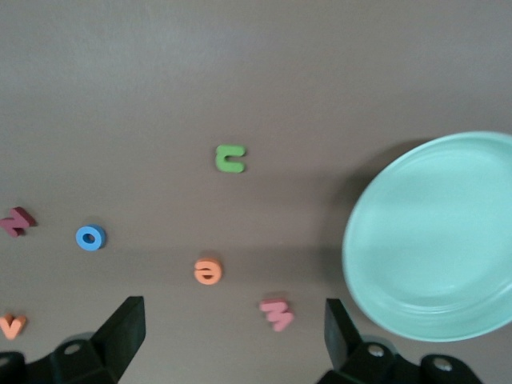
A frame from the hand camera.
1. How far is the green plate at pixel x=432, y=240 from my fingertips? Answer in inches.
8.6
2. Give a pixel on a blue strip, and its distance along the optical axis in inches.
can't see any blue strip
